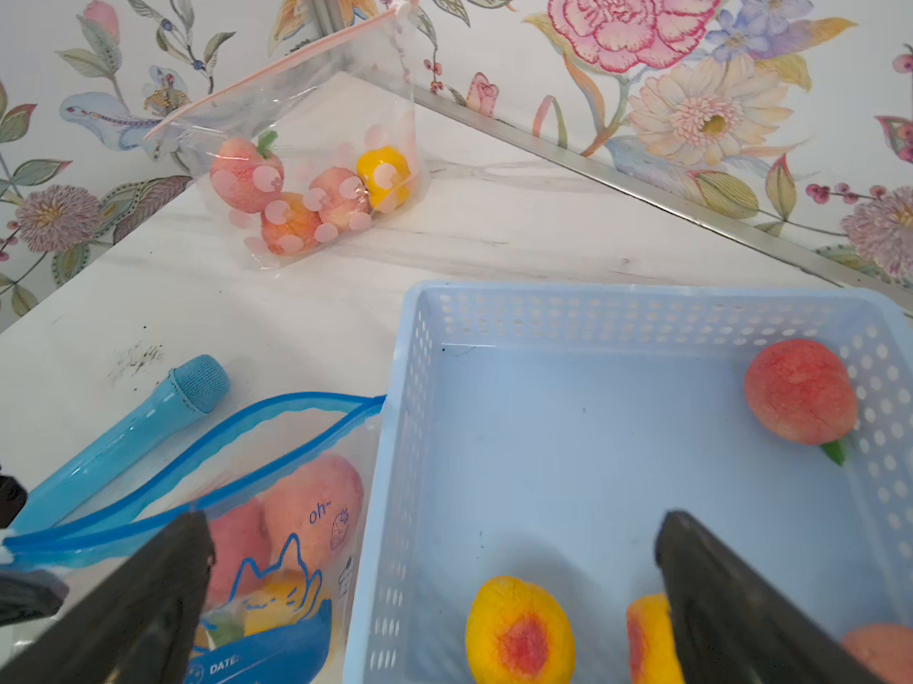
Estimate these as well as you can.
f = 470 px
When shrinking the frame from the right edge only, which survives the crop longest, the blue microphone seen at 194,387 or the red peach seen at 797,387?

the blue microphone

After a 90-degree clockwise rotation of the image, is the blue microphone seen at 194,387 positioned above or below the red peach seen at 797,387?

above

